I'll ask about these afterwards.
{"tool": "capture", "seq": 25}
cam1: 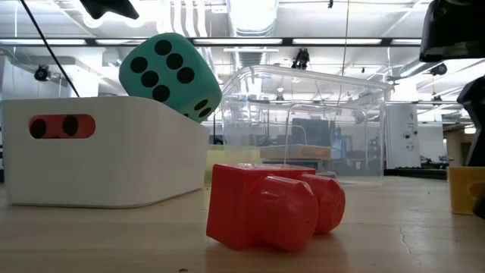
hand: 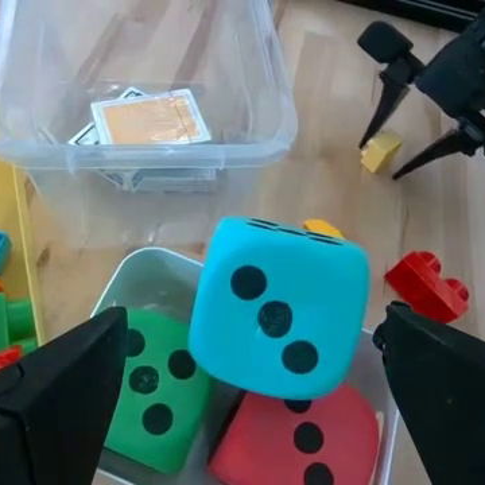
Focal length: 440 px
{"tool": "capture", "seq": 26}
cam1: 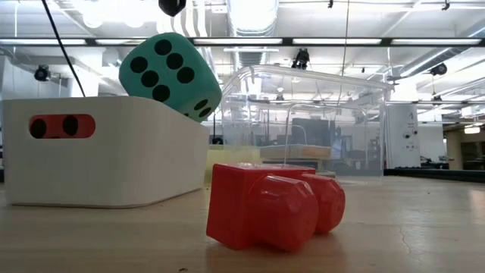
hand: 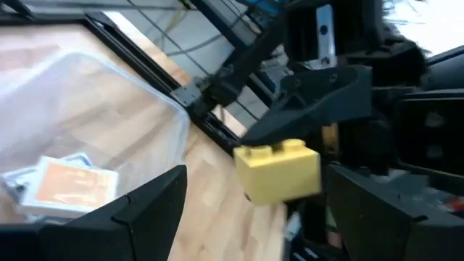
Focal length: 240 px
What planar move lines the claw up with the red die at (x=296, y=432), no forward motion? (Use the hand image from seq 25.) right 38 mm; down 130 mm
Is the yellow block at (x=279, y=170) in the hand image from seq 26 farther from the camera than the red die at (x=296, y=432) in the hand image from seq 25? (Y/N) N
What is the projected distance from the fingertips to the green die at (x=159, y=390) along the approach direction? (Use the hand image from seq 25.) around 112 mm
